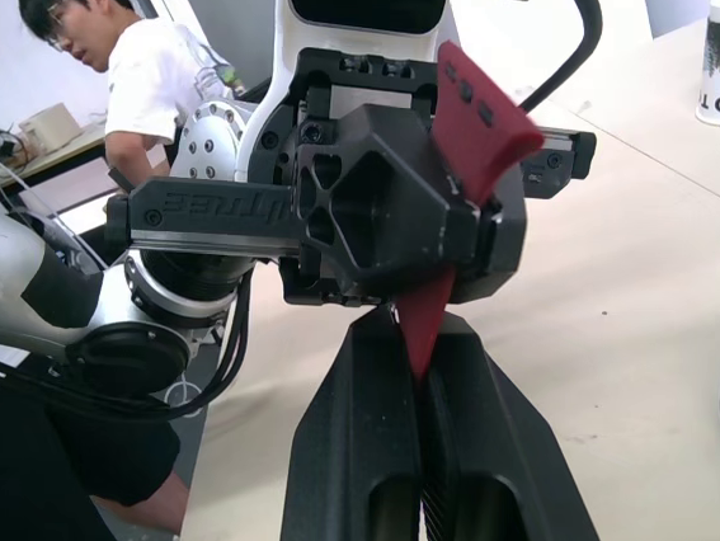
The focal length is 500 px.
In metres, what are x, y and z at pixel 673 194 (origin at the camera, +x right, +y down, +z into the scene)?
(0.228, -0.055, 0.361)

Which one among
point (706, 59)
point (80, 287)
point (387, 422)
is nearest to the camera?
point (387, 422)

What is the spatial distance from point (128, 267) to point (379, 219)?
8.97 inches

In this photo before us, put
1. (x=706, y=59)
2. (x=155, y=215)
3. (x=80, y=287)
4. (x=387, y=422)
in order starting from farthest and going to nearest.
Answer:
1. (x=706, y=59)
2. (x=80, y=287)
3. (x=155, y=215)
4. (x=387, y=422)

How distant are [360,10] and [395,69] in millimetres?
18

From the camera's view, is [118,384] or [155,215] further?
[118,384]

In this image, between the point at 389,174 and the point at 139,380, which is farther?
the point at 139,380

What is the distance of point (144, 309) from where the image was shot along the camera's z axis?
0.27 metres

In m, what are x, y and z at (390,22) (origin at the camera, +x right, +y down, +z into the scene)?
(0.008, -0.067, 0.134)

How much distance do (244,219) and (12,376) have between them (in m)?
0.22

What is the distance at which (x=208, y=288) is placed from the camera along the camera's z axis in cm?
26.6

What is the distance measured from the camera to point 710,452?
21.3 centimetres

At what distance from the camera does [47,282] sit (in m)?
0.26

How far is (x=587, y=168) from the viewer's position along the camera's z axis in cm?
13.9

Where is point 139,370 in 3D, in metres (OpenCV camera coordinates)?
(-0.128, 0.058, 0.284)

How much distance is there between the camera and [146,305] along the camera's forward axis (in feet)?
0.88

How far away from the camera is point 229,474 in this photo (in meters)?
0.30

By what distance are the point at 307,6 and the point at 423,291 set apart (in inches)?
3.71

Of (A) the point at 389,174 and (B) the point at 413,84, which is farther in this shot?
(B) the point at 413,84

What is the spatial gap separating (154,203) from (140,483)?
0.81 m

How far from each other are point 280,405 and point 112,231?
0.24 meters

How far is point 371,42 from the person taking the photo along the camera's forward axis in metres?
0.14

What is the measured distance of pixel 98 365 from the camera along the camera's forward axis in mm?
277
